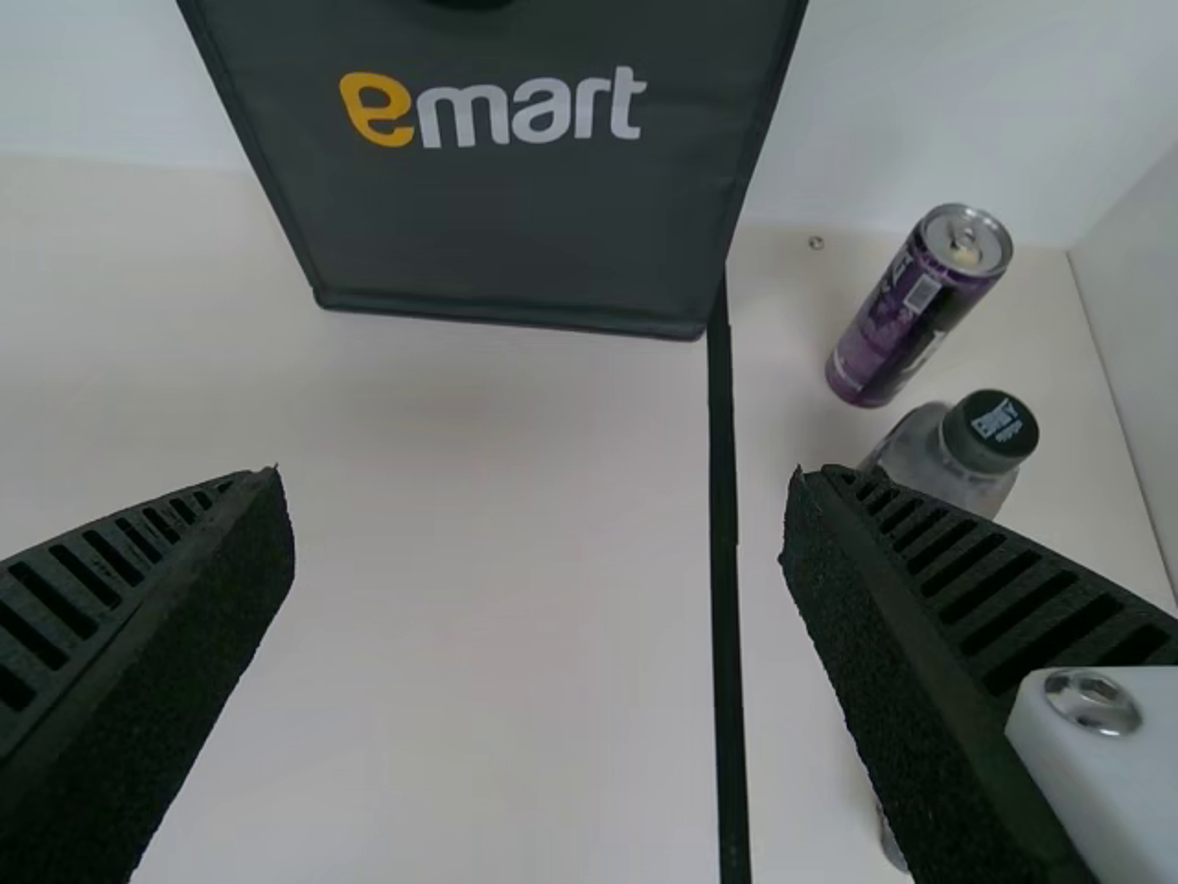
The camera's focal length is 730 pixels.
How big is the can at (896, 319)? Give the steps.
True size ~ 15.7 cm
Opposite edges: (833, 391), (989, 216)
Size in pixels = sqrt((989 - 833)**2 + (391 - 216)**2) = 234 px
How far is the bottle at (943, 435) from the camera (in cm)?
38.0
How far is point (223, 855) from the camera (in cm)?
37.9
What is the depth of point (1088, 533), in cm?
50.4
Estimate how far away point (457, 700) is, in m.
0.422
